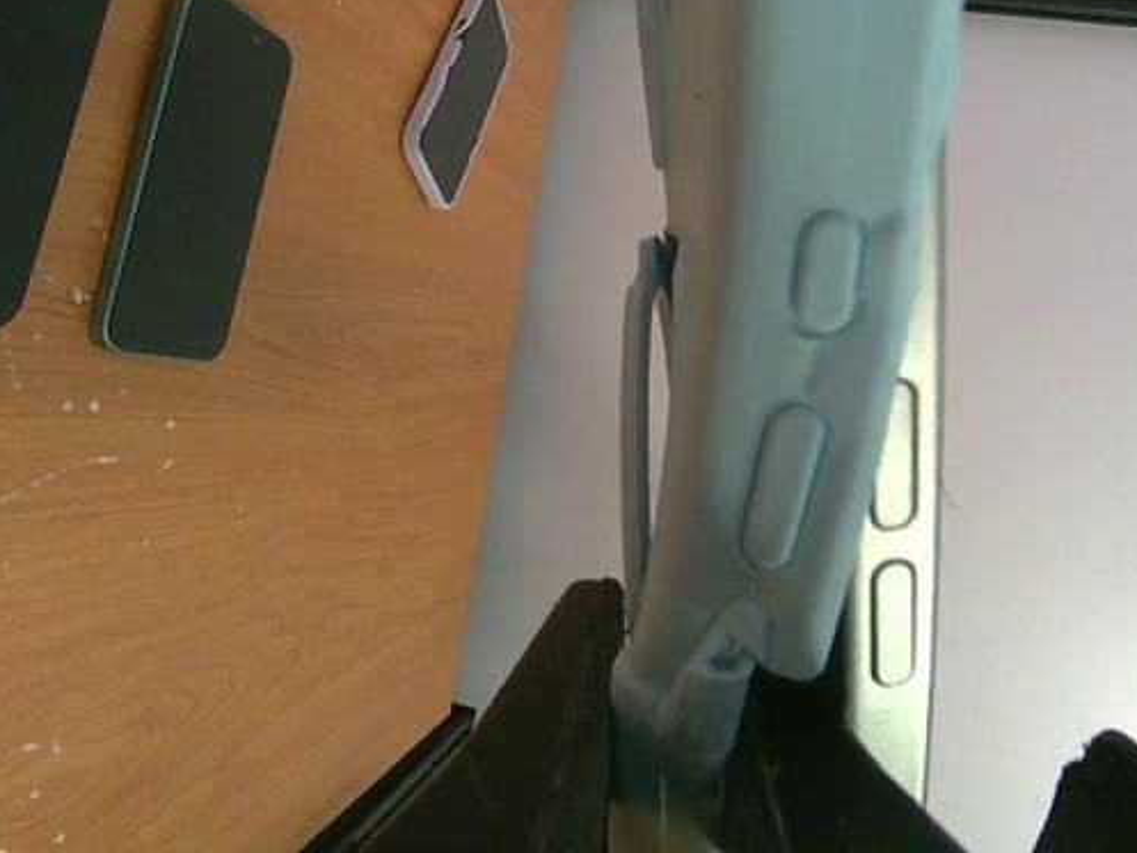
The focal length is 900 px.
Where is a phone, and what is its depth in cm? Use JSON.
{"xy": [218, 97], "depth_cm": 36.5}
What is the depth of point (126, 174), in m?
0.33
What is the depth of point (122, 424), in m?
0.35
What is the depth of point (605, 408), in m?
0.83
